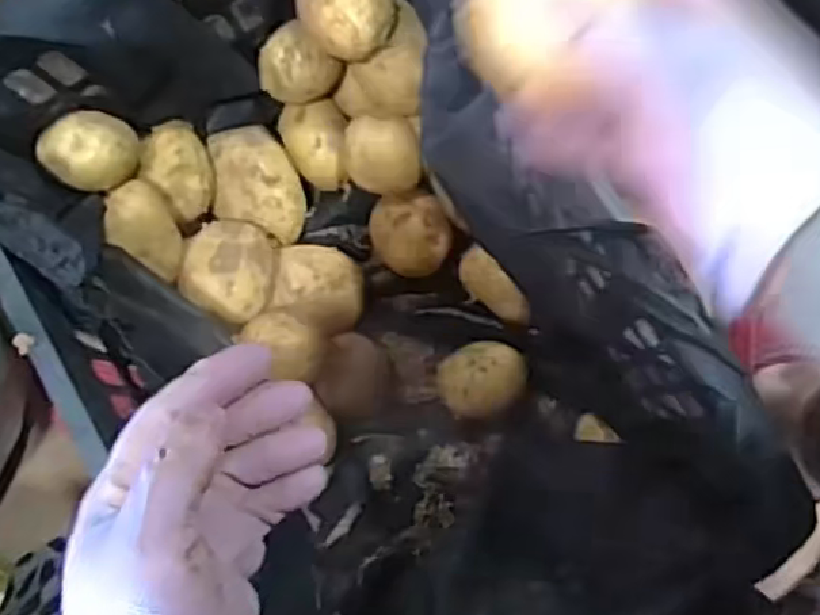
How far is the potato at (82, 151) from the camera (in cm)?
59.7
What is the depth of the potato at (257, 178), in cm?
70.4
